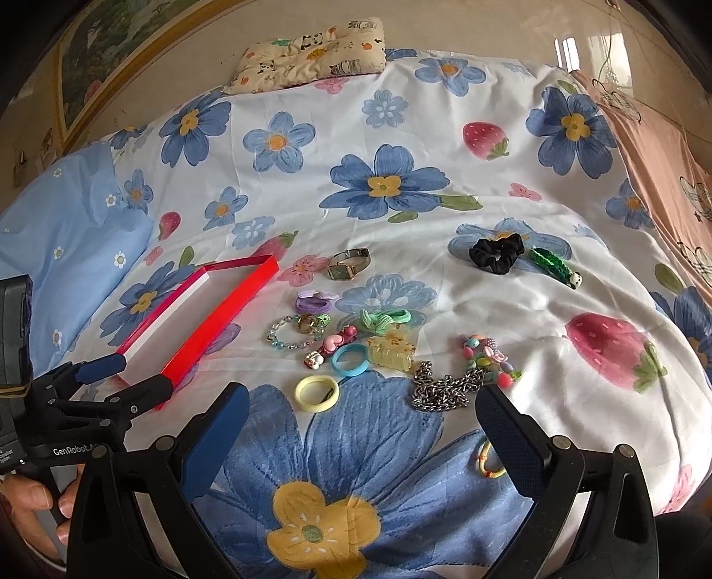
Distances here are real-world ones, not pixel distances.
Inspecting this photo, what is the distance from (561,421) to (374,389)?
151mm

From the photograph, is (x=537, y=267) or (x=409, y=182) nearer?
(x=537, y=267)

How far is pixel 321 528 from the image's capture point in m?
0.129

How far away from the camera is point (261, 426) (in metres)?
0.191

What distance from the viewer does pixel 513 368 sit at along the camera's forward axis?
0.193m

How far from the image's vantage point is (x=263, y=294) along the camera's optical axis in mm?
381

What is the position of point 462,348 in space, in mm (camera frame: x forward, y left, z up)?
(229, -89, -38)

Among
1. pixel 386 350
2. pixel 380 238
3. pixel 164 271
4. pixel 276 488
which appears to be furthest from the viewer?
pixel 164 271

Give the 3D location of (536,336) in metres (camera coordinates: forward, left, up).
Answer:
(0.211, -0.159, -0.029)

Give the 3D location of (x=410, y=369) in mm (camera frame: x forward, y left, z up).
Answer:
(224, -41, -54)

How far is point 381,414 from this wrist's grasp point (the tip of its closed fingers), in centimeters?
7.7

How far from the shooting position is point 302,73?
506mm

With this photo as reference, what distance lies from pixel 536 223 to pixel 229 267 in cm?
56.0

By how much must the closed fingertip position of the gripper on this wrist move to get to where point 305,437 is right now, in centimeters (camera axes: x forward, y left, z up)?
(4.9, 4.1, -5.9)

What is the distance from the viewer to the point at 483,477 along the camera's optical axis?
0.134 meters

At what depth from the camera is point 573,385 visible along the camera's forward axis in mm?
160

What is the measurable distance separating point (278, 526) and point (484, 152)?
0.740 meters

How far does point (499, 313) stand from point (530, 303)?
4.3 cm

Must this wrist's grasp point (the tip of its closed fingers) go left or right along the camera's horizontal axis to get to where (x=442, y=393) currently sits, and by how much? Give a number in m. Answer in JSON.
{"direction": "right", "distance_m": 0.061}

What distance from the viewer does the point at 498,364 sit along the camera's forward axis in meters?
0.195

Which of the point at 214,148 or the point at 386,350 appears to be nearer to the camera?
the point at 386,350

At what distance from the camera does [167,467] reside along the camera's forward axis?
0.051 meters

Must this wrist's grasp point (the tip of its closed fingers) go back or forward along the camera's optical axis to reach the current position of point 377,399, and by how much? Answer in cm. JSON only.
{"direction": "forward", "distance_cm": 7.4}

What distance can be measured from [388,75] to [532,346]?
68.1cm

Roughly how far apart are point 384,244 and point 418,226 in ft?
0.244

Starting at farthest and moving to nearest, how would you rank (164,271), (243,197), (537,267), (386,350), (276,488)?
1. (243,197)
2. (164,271)
3. (537,267)
4. (386,350)
5. (276,488)

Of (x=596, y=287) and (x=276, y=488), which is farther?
(x=596, y=287)
